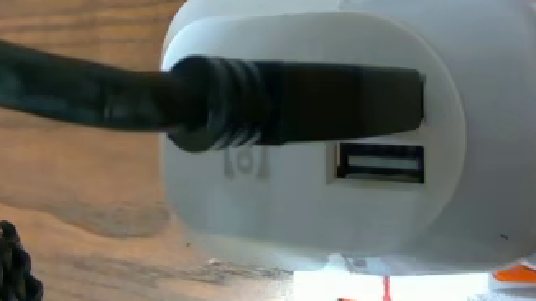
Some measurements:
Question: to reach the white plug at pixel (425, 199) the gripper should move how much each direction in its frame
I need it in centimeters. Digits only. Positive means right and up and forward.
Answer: [+2.1, +2.4, -1.1]

